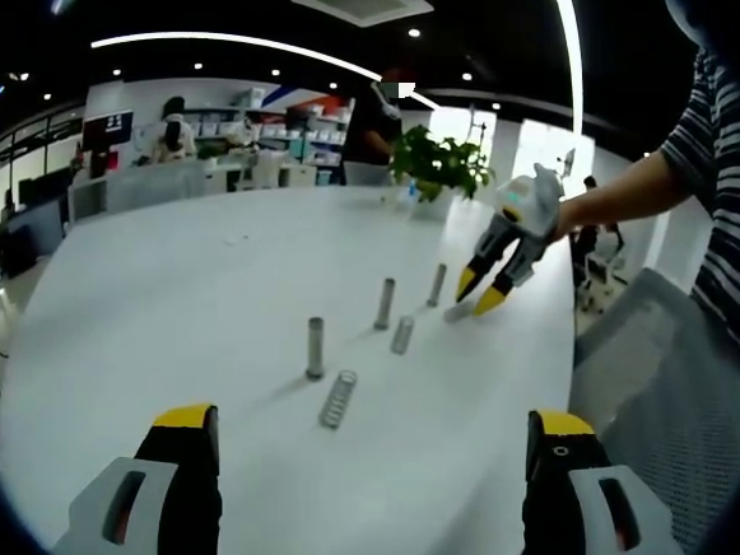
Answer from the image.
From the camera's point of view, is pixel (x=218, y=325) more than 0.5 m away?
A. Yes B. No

B. No

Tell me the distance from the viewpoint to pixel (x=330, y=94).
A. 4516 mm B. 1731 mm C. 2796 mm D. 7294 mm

A. 4516 mm

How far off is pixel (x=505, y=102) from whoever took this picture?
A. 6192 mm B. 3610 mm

B. 3610 mm

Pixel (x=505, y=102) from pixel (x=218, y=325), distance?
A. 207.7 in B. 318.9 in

A. 207.7 in

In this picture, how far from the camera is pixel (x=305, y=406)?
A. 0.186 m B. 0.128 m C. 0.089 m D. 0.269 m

A. 0.186 m

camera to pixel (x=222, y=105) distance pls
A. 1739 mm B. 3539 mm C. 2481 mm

B. 3539 mm

